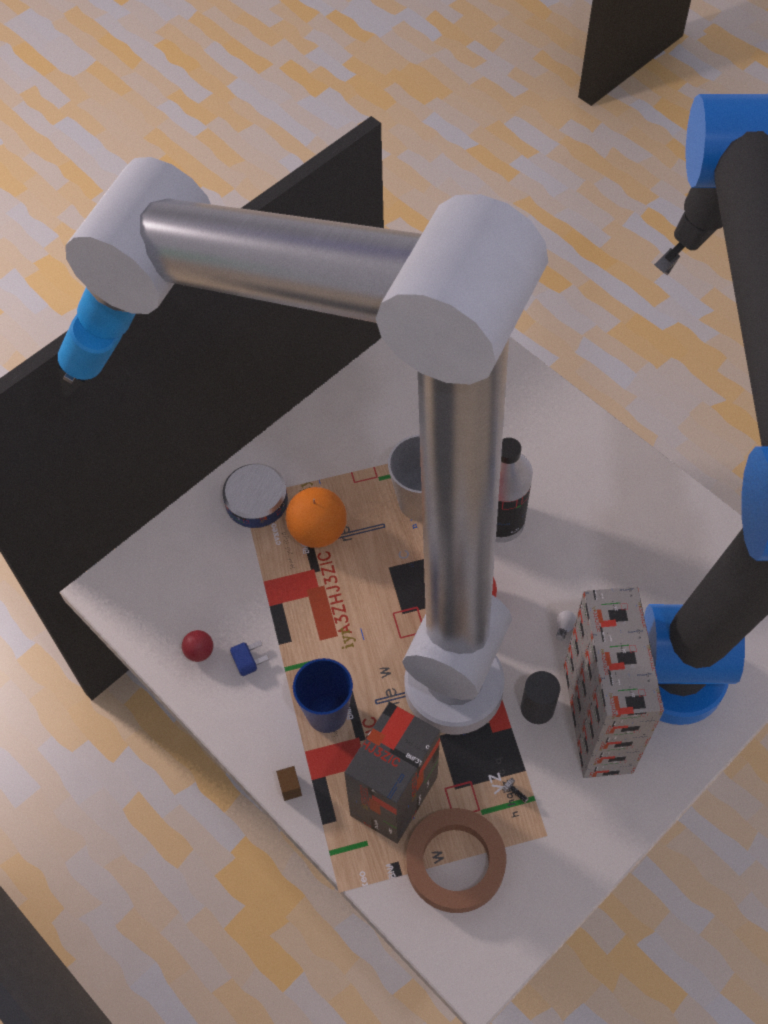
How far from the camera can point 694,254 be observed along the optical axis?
2.746 m

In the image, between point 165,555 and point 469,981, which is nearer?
point 469,981

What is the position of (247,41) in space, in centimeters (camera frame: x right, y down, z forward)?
(-33.3, -114.7, 310.2)

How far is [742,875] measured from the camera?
209.3 centimetres

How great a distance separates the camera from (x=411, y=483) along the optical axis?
172.3 cm

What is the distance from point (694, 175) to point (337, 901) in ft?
4.315

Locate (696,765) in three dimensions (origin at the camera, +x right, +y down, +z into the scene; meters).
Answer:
(0.376, 0.305, 1.530)

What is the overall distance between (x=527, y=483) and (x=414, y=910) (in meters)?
0.526

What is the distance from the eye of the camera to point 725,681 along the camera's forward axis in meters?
1.465

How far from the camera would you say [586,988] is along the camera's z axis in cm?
201.0

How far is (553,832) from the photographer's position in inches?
58.77

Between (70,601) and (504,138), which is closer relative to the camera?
(70,601)

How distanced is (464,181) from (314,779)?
5.666 feet

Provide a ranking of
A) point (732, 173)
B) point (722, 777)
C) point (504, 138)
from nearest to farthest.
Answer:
point (732, 173)
point (722, 777)
point (504, 138)

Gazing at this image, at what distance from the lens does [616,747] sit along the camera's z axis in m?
1.434

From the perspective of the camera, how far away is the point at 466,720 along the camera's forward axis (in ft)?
5.006

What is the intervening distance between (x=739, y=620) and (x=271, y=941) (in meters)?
1.130
